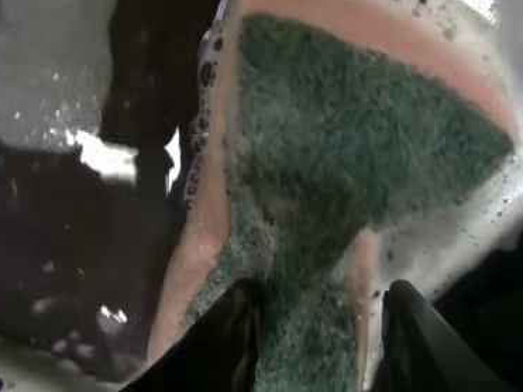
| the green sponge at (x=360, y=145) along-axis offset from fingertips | 1.8 cm |
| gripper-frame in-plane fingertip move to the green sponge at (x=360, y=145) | 0.9 cm right and 2.7 cm up |
